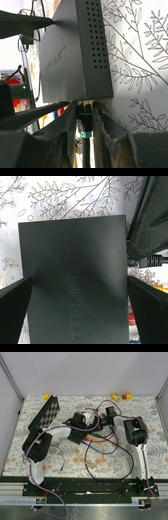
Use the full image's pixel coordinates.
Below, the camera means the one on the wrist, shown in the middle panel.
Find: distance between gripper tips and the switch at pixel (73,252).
25 millimetres.

